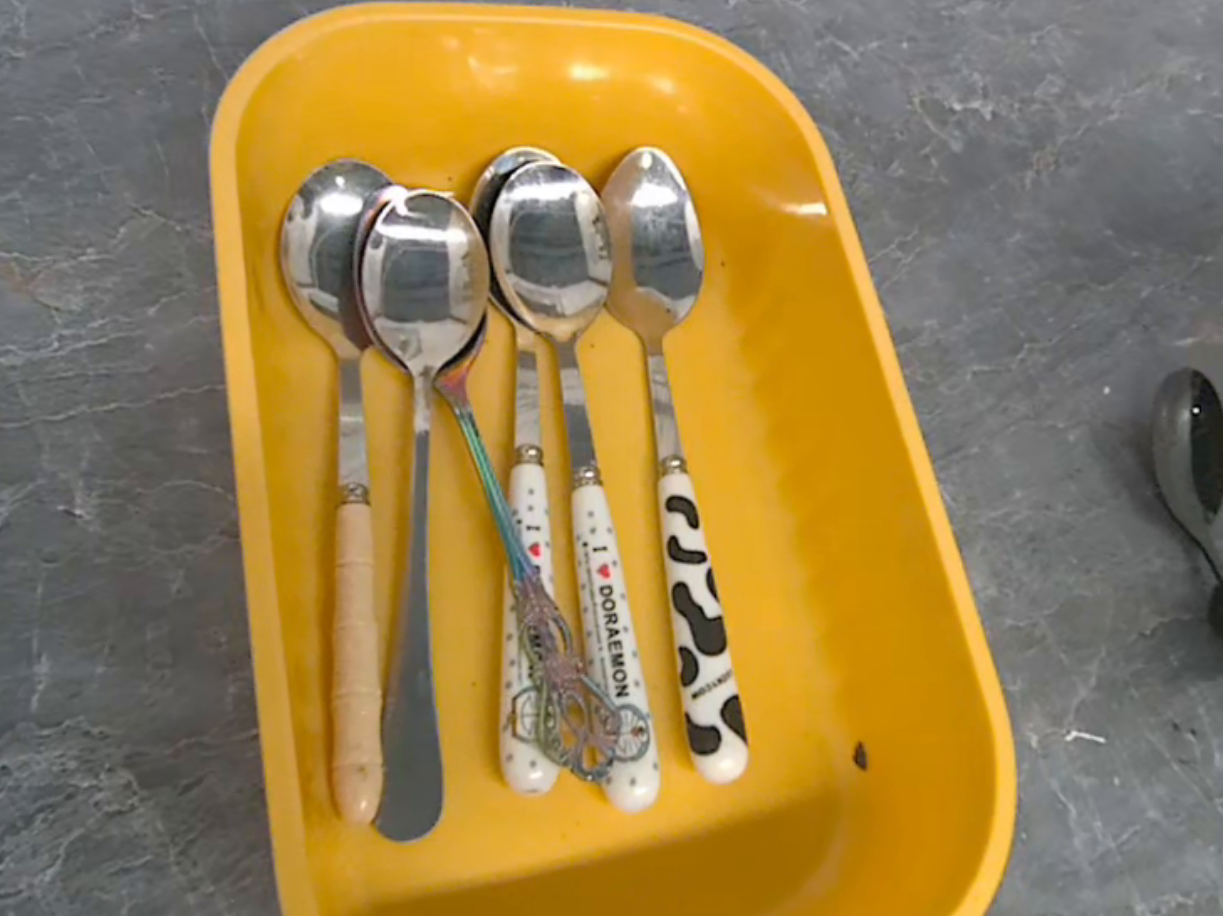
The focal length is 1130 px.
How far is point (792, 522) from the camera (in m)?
0.34
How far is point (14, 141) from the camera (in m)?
0.32
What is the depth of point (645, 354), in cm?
35.3
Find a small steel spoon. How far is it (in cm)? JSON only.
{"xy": [423, 255], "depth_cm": 31.6}
